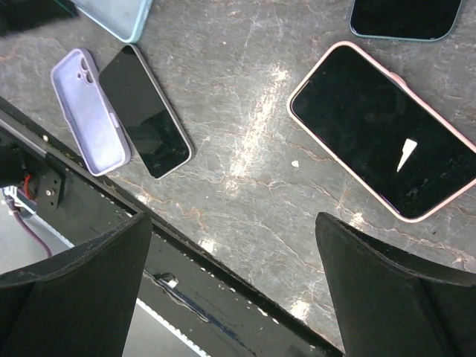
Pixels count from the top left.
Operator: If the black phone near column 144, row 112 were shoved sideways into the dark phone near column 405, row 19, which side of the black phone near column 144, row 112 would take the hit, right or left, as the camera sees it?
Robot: right
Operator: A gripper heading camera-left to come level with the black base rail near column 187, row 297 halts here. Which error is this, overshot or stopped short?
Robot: stopped short
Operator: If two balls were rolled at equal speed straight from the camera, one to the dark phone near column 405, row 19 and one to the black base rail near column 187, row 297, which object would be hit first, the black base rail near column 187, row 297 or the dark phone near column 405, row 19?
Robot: the dark phone
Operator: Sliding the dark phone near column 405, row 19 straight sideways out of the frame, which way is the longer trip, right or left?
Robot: left
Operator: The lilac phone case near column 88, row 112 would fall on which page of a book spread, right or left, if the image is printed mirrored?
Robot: right
